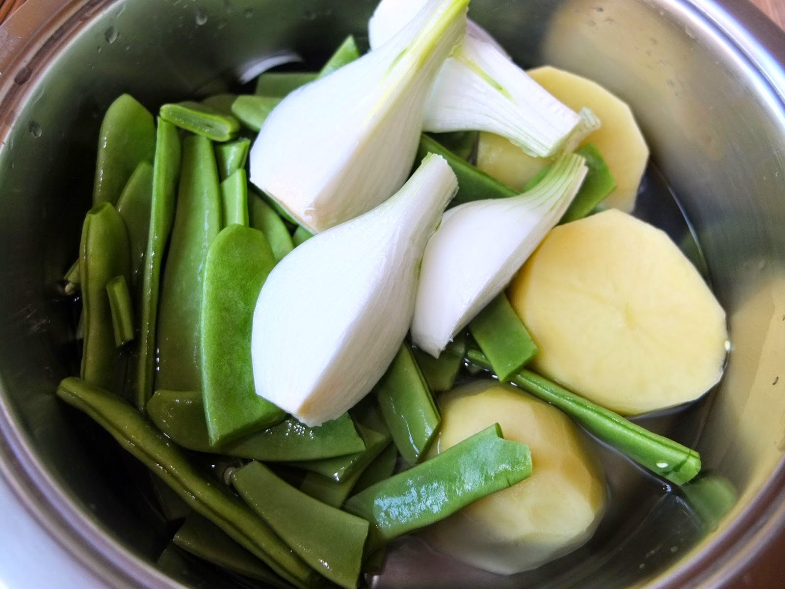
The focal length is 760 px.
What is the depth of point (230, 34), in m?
0.241
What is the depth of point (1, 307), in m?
0.188
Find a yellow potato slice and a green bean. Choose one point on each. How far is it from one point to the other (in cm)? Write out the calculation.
Yellow potato slice: at (621, 315), depth ≈ 20.9 cm
Green bean: at (156, 255), depth ≈ 20.3 cm
Gap across the image ≈ 12.7 cm
Depth gap = 20.9 - 20.3 = 0.6 cm
Straight-line distance = sqrt(gap across the image^2 + depth gap^2) = sqrt(12.7^2 + 0.6^2) = 12.7 cm
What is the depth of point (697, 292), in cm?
21.5
